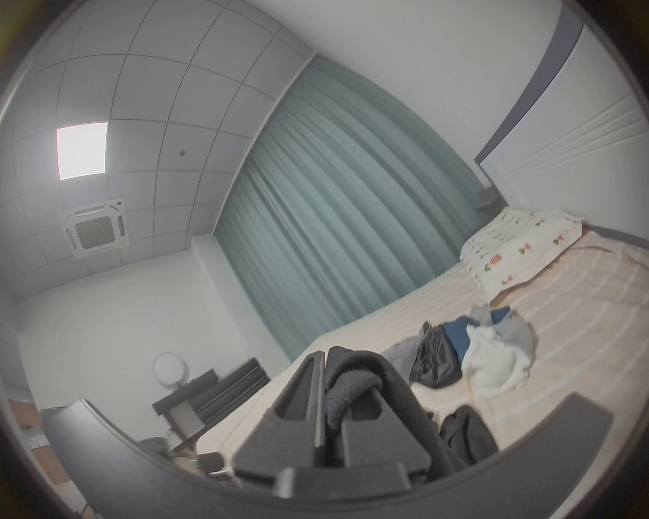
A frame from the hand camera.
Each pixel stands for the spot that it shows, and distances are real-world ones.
The segment joining point 262,369 and point 335,289 has a length of 1.87 meters.
In this image, point 196,321 is behind point 335,289 by roughly 0.55 meters.
Of the pair point 262,369 and point 437,270, the one farther out is point 262,369.
